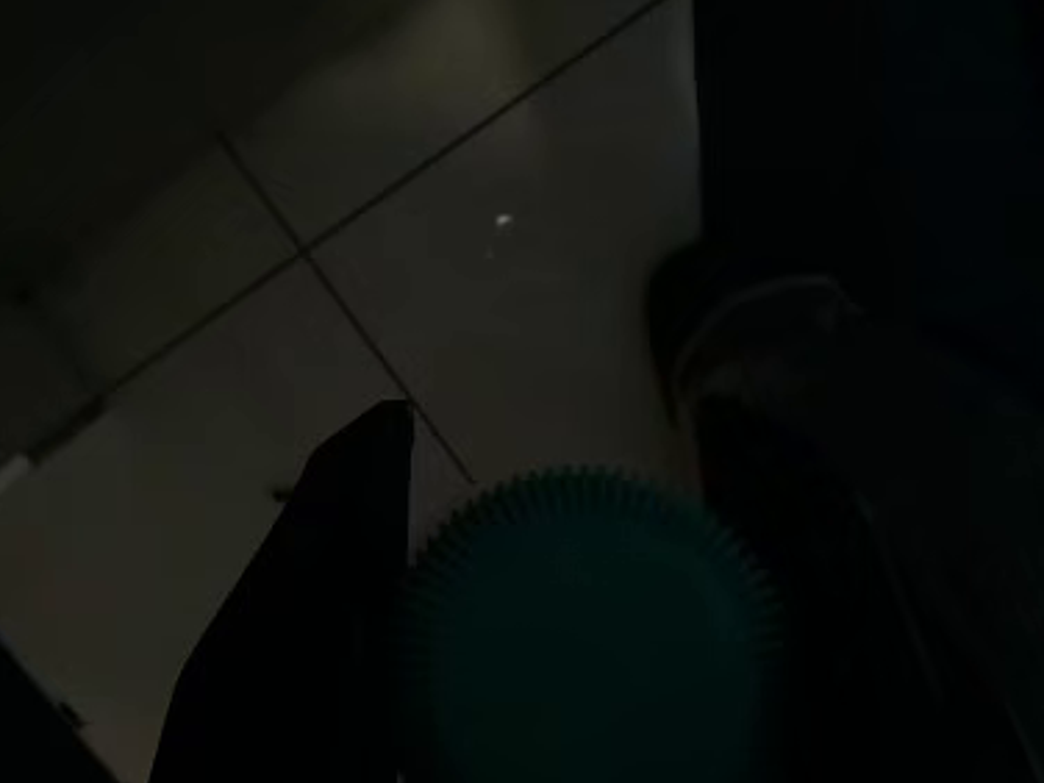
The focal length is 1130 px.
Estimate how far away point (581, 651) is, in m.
0.075
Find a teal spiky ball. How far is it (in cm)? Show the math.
Position in the image: (587, 620)
Opposite edges: (401, 692), (773, 692)
Size in pixels = 773 - 401 = 372 px
Actual size ~ 2.5 cm
Distance = focal length * actual size / size in pixels = 1130 * 2.5 / 372 = 7.6 cm
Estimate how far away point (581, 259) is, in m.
0.630
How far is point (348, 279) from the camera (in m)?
0.639
